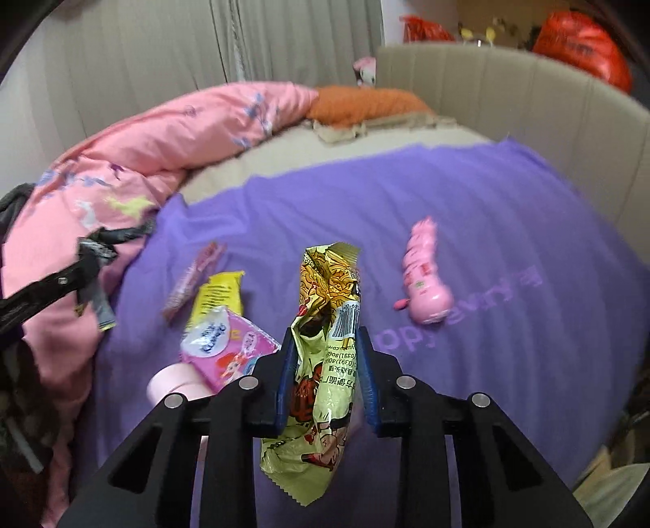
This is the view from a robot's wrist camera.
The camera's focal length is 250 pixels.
**Question:** What depth does the camera see the spot at pixel (241, 98) at?
**Answer:** ~21.4 in

**Question:** Judge whether the spot at pixel (466, 140) lies more than 50 in away from the camera. True or false?
**Answer:** False

**Question:** What depth would a depth sensor at the camera report for the spot at pixel (244, 167)?
**Answer:** ~20.3 in

**Question:** Depth of the spot at pixel (309, 378) from the viewer?
**Answer:** ~4.3 in

**Question:** From where this photo was taken, how far away is the spot at pixel (191, 254)?
**Answer:** ~12.0 in

**Question:** Determine whether the spot at pixel (384, 360) is positioned at a distance of less than 7.5 in from the camera. True or false?
**Answer:** True

